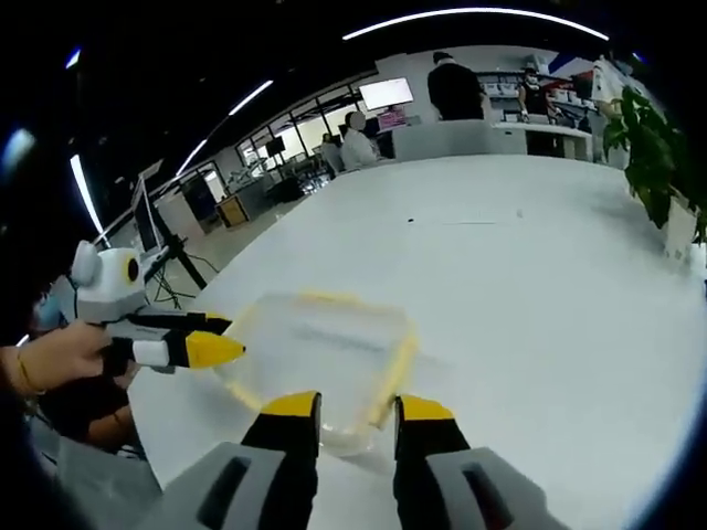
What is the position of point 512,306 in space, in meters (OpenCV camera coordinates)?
(0.164, 0.027, 0.203)

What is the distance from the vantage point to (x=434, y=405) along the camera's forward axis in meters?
0.090

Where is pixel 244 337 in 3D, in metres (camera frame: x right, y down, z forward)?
(-0.108, 0.055, 0.204)

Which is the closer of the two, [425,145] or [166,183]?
[425,145]

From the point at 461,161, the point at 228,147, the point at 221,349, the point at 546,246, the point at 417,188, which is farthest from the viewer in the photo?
the point at 228,147

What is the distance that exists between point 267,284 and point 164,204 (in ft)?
19.388

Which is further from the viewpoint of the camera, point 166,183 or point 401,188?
point 166,183

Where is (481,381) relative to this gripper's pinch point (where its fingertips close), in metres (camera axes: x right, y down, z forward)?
(0.094, 0.030, 0.034)

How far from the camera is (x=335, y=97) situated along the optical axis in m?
3.797

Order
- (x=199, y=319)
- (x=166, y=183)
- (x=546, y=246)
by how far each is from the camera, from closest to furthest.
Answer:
(x=199, y=319)
(x=546, y=246)
(x=166, y=183)

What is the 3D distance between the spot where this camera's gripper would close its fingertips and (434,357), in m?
0.094

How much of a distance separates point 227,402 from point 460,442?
26.8 centimetres

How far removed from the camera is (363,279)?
0.323 metres

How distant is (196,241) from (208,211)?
81.4 centimetres

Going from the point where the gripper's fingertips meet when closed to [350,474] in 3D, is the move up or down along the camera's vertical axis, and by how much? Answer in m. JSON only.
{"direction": "down", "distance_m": 0.096}

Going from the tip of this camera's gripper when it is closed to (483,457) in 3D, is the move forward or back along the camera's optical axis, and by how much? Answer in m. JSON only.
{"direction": "back", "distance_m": 0.080}

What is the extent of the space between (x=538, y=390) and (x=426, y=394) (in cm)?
9.9

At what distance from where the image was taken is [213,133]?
3591 mm

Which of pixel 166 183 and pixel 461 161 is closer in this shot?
pixel 461 161

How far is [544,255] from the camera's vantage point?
9.14 inches

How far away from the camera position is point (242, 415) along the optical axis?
20.4 centimetres

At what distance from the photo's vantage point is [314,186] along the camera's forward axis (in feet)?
13.488

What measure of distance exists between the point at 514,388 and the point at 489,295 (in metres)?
0.111

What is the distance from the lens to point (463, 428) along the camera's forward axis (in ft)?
0.449

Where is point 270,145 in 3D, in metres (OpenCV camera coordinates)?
(-1.592, -2.533, 3.598)

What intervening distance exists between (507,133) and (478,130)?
167.9cm

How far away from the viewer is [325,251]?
0.429m
